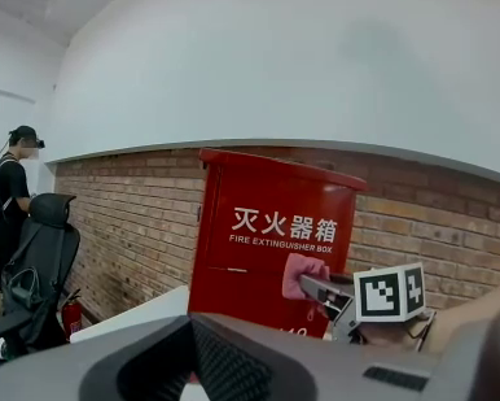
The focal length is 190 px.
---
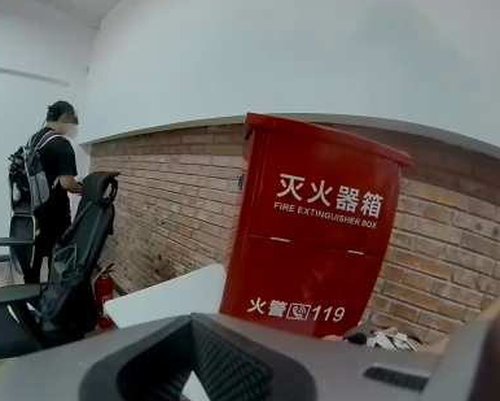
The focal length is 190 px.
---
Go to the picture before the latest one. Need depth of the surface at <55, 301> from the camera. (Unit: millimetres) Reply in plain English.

Roughly 470 mm.

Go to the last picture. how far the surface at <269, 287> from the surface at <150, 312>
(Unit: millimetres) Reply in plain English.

About 363 mm, straight-line.

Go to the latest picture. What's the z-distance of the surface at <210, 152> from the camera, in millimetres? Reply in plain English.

1008 mm or so.

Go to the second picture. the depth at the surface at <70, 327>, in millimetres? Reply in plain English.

481 mm or so.

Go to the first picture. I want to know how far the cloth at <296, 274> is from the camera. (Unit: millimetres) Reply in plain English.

About 361 mm from the camera.

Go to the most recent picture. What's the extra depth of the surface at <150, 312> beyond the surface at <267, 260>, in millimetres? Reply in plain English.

Estimated 85 mm.

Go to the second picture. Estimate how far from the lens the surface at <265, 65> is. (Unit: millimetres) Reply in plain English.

I'd say 732 mm.

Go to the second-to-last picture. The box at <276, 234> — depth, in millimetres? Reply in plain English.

I'd say 386 mm.

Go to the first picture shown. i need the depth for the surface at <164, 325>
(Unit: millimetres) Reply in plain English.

67 mm or so.

